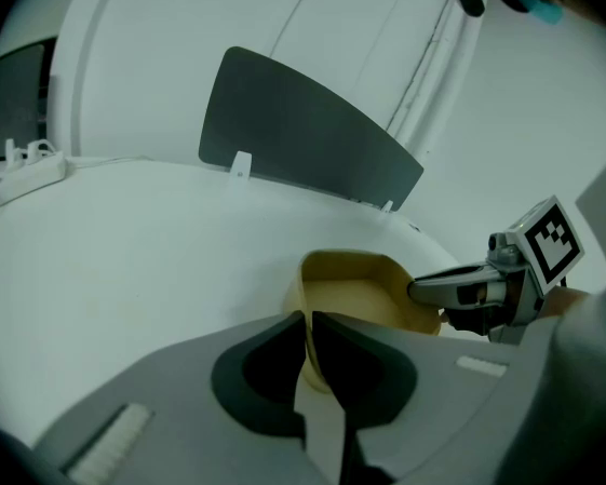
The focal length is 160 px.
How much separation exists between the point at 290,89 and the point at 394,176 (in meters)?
0.48

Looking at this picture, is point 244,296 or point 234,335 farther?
point 244,296

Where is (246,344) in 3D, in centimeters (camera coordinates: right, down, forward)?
(-2.5, 4.6, 6.5)

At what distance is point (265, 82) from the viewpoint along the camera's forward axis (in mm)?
223

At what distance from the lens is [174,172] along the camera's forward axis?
0.25 metres

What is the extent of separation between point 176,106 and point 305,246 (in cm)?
43.6

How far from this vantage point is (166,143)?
292 millimetres

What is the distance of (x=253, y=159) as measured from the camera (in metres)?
0.33

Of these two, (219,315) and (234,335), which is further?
(219,315)

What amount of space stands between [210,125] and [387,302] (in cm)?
41.7

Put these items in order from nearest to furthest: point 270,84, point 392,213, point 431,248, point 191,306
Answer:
point 191,306 < point 270,84 < point 431,248 < point 392,213

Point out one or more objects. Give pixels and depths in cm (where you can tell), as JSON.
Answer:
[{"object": "dark panel", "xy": [307, 134], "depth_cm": 32.9}, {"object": "thin tan wall", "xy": [309, 329]}, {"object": "container", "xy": [354, 290], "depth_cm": 18.8}]

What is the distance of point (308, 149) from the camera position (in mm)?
358

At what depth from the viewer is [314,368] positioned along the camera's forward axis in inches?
3.81

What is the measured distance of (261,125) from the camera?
0.28 meters

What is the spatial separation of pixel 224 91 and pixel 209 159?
5.39 inches

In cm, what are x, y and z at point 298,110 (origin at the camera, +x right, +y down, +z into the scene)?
(-1.0, -27.8, 28.4)

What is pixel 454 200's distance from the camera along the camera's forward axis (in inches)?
23.95
